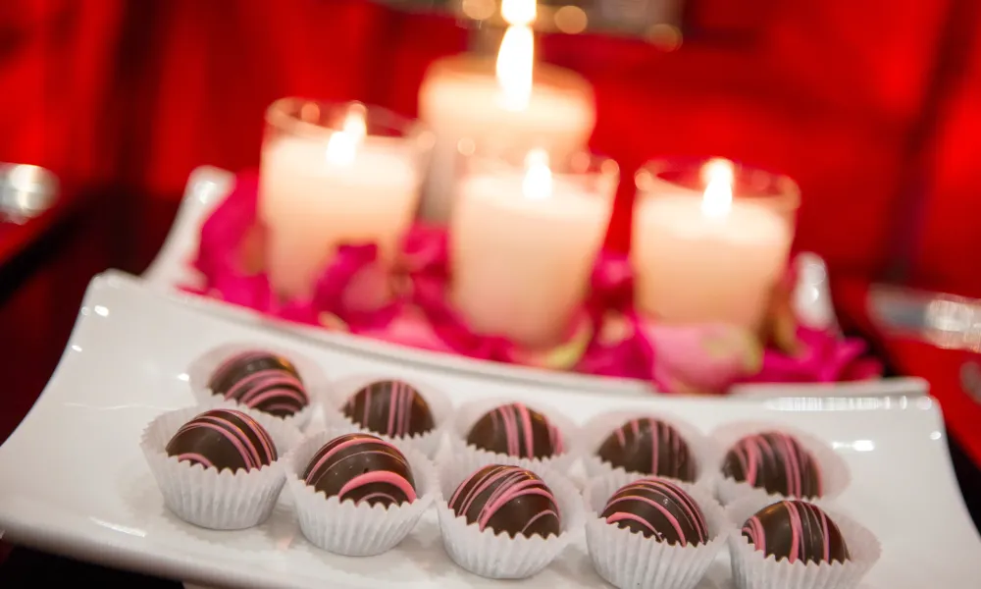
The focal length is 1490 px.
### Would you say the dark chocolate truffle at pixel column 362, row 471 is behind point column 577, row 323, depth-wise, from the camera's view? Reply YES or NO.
NO.

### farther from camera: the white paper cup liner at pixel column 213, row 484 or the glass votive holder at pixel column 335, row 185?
The glass votive holder.

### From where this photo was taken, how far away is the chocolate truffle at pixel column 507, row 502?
Approx. 40.6 centimetres.

